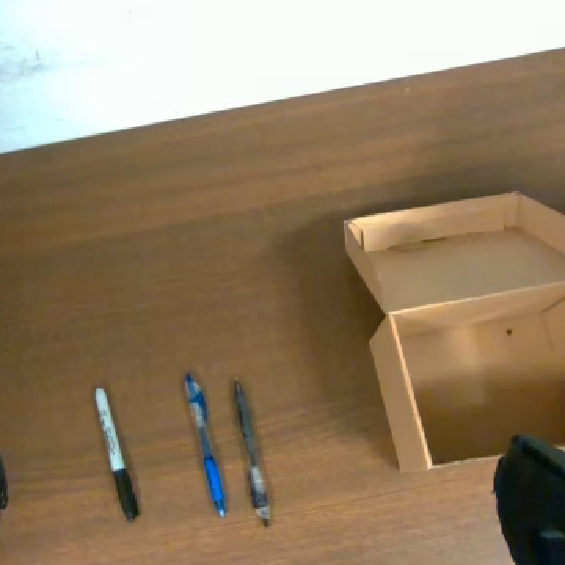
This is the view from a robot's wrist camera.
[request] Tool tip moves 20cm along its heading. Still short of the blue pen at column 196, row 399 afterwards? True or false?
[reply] True.
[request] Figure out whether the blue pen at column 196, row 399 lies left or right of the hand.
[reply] I'd say left.
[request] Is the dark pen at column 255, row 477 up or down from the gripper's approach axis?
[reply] For pointing at the dark pen at column 255, row 477, the required vertical shift in the end effector's frame is down.
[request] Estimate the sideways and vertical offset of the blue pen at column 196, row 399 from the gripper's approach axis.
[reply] Move the gripper 6.6cm to the left and 26.9cm down.
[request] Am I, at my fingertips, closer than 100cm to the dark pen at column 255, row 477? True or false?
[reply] True.
